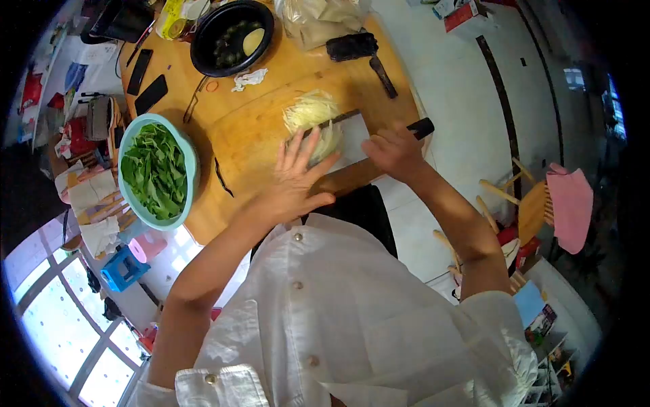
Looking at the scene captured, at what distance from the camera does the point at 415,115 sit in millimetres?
432

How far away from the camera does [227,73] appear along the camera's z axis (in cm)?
36.1

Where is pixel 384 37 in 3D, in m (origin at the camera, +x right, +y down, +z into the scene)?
(0.169, -0.395, 0.375)

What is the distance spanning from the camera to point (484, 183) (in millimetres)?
1178

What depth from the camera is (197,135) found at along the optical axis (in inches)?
18.57

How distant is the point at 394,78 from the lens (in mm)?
402

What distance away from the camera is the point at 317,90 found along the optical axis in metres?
0.408

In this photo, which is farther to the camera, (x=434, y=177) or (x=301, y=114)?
(x=301, y=114)

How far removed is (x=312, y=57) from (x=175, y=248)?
190.1cm

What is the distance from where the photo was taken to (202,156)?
1.602ft

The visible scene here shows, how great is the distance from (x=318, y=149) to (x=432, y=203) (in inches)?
8.80

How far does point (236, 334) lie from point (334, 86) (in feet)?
1.553

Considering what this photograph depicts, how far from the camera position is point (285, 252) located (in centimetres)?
25.2

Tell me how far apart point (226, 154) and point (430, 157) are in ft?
3.891

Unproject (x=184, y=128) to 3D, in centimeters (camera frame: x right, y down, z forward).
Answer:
(-36.4, -19.7, 47.1)

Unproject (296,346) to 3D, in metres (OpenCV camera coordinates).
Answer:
(-0.017, 0.132, 0.151)

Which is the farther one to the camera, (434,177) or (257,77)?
(257,77)

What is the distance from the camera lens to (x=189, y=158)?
37.9 cm

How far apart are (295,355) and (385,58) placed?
55.9cm

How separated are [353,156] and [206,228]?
19.18 inches
